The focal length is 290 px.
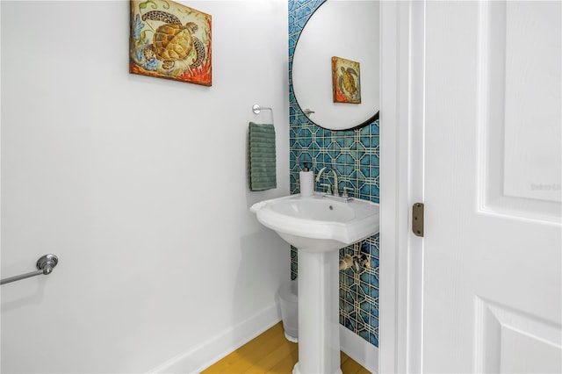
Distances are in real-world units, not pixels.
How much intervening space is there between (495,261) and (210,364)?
1470mm

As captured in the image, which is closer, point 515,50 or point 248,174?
point 515,50

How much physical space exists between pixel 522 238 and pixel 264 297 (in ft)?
4.86

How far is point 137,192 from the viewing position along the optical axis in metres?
1.28

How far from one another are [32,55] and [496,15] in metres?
1.38

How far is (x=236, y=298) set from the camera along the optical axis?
1677 millimetres

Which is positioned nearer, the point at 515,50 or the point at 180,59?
the point at 515,50

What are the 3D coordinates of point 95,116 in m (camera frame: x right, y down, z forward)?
(-0.73, -0.28, 1.15)

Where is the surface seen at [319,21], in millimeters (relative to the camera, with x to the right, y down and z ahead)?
(210, -912, 1612)

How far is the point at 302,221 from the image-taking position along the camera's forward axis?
3.71 feet

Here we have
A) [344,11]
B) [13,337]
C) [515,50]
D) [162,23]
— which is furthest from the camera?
[344,11]

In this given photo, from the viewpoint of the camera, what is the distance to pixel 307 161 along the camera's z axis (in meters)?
1.79

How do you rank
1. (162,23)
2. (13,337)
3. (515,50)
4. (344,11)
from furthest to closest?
1. (344,11)
2. (162,23)
3. (13,337)
4. (515,50)

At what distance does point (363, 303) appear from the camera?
5.15ft

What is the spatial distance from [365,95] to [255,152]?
0.63 meters

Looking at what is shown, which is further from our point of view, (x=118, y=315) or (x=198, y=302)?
(x=198, y=302)

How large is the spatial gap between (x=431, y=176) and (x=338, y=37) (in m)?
1.09

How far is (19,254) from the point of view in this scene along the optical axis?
103 cm

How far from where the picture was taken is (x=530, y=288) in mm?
606

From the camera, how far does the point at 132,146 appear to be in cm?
125

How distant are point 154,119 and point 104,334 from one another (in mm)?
940

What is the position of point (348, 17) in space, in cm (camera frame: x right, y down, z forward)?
(34, -85, 147)

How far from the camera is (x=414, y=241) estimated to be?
2.61ft
